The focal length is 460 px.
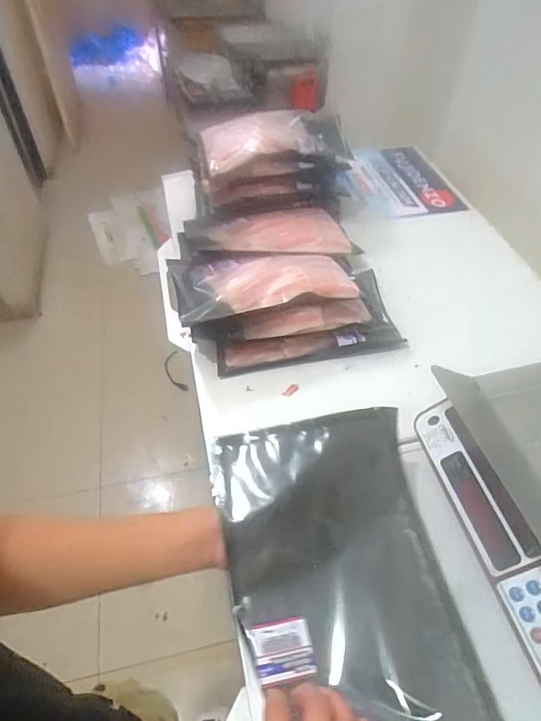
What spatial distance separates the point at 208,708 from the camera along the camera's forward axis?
120.4cm

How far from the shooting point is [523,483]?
0.482 metres

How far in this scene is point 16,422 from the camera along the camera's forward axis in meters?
2.177

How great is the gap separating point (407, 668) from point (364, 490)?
15.8 centimetres

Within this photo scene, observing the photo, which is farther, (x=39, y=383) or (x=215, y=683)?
(x=39, y=383)

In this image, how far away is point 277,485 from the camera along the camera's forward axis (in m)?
0.474

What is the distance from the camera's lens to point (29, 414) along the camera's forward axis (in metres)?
2.218

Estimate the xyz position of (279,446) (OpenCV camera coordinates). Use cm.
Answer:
(0.9, 9.0, 47.7)

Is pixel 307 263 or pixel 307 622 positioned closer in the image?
pixel 307 622

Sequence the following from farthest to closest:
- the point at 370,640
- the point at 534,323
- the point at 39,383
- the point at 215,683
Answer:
the point at 39,383
the point at 215,683
the point at 534,323
the point at 370,640

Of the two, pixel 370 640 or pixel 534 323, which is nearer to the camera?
pixel 370 640

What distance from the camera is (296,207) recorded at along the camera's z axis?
0.931 metres

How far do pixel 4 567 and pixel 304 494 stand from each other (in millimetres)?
290

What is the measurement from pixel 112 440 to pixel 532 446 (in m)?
2.140

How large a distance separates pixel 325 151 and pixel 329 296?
0.363 meters

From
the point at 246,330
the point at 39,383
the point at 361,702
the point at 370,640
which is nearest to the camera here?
the point at 361,702

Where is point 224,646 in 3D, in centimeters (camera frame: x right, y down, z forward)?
(-13.8, 84.8, 133.5)

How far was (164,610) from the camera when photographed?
1.401 meters

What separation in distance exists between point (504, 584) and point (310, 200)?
734 millimetres

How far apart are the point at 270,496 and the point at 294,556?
2.48 inches

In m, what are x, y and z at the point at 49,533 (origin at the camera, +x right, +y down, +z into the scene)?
(-0.212, 0.167, 0.439)

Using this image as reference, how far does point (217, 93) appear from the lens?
1952mm

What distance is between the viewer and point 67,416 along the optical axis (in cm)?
229.8
